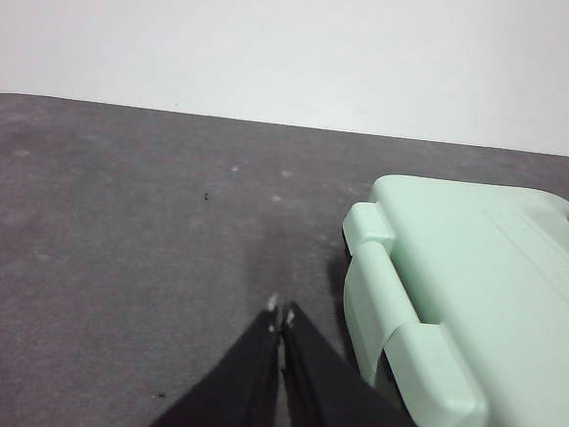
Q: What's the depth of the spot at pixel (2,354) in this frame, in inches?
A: 10.2 inches.
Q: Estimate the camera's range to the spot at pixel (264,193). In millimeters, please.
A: 492 millimeters.
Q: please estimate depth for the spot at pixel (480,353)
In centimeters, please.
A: 19.4 centimeters.
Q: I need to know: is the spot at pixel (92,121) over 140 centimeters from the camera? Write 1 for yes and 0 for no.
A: 0
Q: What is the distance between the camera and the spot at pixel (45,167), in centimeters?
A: 46.7 centimeters.
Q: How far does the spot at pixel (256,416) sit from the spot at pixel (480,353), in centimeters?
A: 14.9 centimeters.
